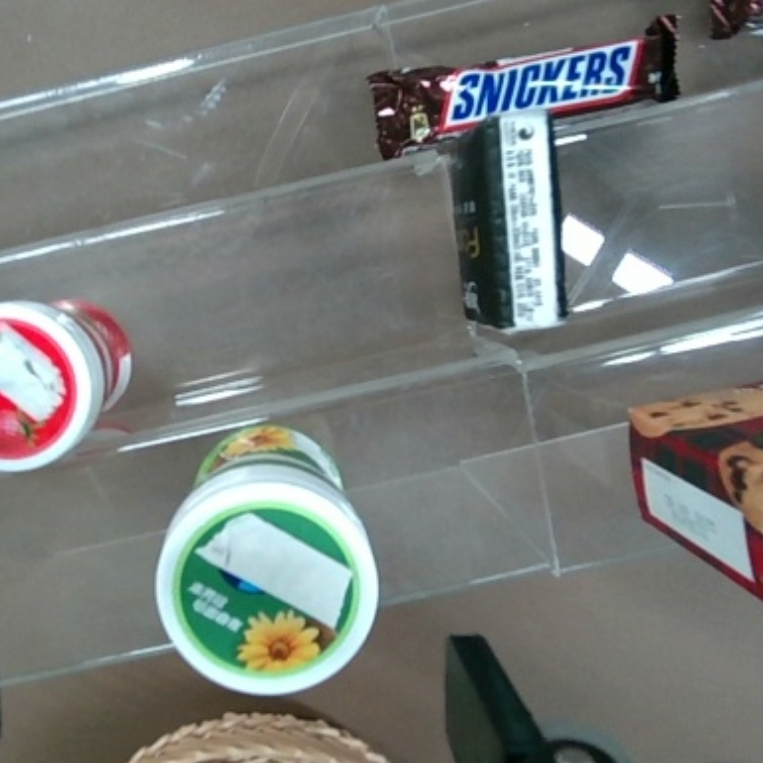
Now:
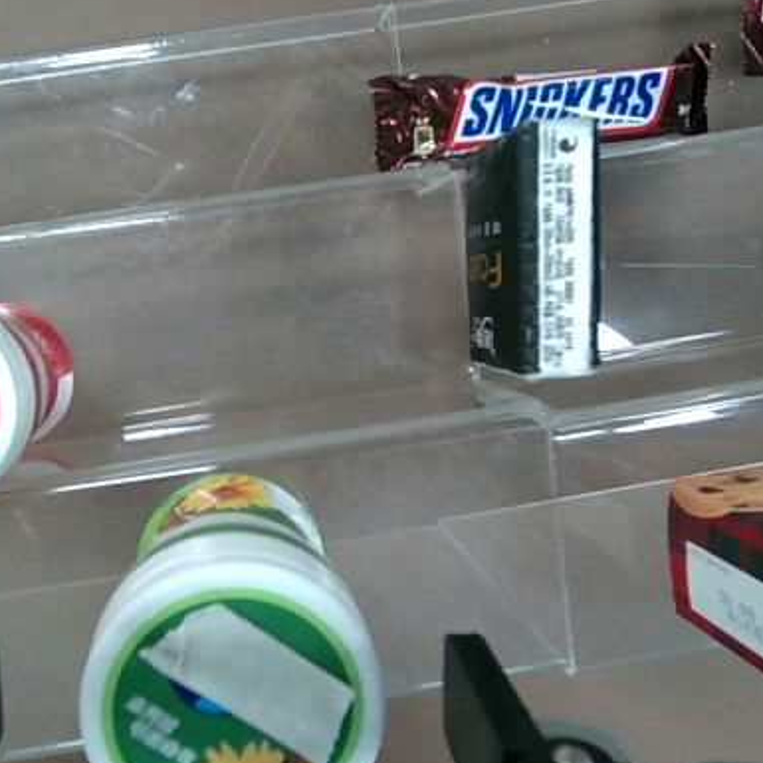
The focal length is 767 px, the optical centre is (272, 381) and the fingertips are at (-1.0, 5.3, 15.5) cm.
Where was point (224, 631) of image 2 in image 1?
[255, 532]
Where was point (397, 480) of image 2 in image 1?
[399, 422]
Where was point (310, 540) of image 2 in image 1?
[326, 472]
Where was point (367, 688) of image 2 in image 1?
[361, 568]
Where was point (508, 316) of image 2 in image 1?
[487, 280]
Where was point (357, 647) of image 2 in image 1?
[353, 539]
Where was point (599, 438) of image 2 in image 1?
[572, 378]
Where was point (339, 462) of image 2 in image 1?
[351, 411]
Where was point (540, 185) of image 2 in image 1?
[504, 169]
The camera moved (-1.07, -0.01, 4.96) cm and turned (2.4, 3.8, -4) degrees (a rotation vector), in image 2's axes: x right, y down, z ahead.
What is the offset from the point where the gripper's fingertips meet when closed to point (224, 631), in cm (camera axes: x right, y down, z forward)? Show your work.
Same point in image 1: (255, 532)
Lens distortion: small
Without the rotation = (255, 532) rotated by (-2.4, -3.8, 4) degrees = (192, 563)
Shift in y = 563 - 631 = -68 px
Pixels from centre = 563 - 381 = 182 px
Depth = (focal length * move down - pixels from centre * move ahead) / shift = (767 * (-0.01) - 182 * 4.96) / (-68) = (-7.67 - 902.72) / (-68) = -910.39 / (-68) = 13.4 cm
Right of the camera = (x - centre x) * depth / focal length = (224 - 272) * 13.4 / 767 = -0.8 cm
Down from the camera = (y - centre y) * depth / focal length = (631 - 381) * 13.4 / 767 = 4.4 cm
Offset = (right, down, depth) - fingertips = (-0.8, 4.4, 13.4) - (-1.0, 5.3, 15.5) = (0.2, -0.9, -2.1) cm
Would the fingertips close on that exact spot? maybe
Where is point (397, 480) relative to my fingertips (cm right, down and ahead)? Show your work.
Same point in image 1: (399, 422)
Lens distortion: small
Without the rotation = (399, 422) rotated by (-2.4, -3.8, 4) degrees = (343, 461)
Shift in x = 343 - 397 = -54 px
Pixels from centre = 343 - 272 = 71 px
Depth = (focal length * move right - pixels from centre * move ahead) / shift = (767 * (-1.07) - 71 * 4.96) / (-54) = (-820.69 - 352.16) / (-54) = -1172.85 / (-54) = 21.7 cm
Right of the camera = (x - centre x) * depth / focal length = (397 - 272) * 21.7 / 767 = 3.5 cm
Down from the camera = (y - centre y) * depth / focal length = (480 - 381) * 21.7 / 767 = 2.8 cm
Offset = (right, down, depth) - fingertips = (3.5, 2.8, 21.7) - (-1.0, 5.3, 15.5) = (4.5, -2.5, 6.2) cm
Would the fingertips close on that exact spot? no
